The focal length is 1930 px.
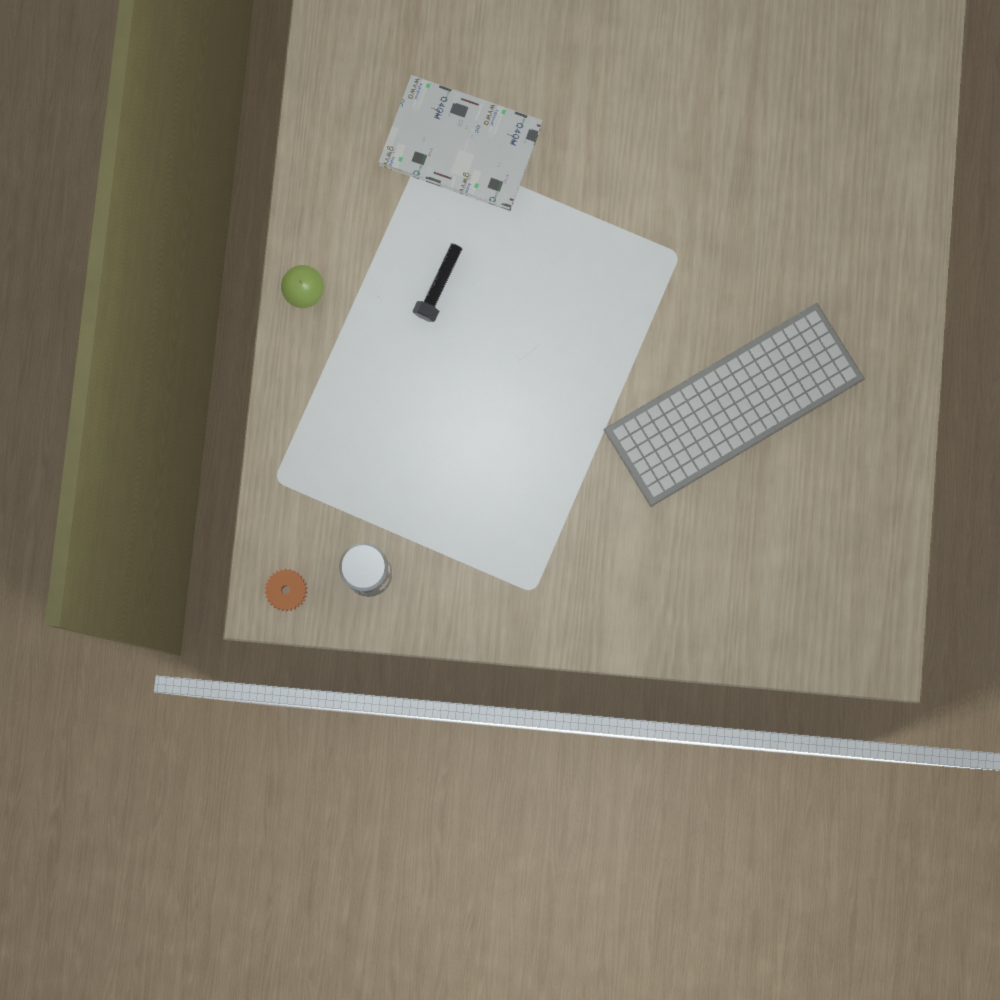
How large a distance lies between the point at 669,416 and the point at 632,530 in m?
0.170

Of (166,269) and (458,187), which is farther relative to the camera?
(166,269)

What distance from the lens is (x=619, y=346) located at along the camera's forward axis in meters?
2.773

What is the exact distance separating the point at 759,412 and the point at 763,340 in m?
0.105

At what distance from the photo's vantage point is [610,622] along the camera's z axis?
2.727 m

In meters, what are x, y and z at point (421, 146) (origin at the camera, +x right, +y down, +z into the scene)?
(-0.114, -0.511, 2.790)

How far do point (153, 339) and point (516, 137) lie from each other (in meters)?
0.652

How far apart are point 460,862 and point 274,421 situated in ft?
3.447

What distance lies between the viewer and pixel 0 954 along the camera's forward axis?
3.425 metres

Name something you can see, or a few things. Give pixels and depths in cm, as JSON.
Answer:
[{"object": "book", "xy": [460, 142], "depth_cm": 279.1}, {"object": "keyboard", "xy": [733, 404], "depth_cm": 274.8}]

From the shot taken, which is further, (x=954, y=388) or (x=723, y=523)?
(x=954, y=388)

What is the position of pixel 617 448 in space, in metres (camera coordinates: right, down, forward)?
(0.167, -0.073, 2.741)

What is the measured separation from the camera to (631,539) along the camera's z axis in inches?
107.92

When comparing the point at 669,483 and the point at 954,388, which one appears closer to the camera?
the point at 669,483

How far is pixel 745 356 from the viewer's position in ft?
9.033

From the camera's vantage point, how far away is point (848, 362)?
2.755 metres

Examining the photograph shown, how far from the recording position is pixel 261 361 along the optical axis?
2.773 meters

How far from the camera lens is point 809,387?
274.8 centimetres
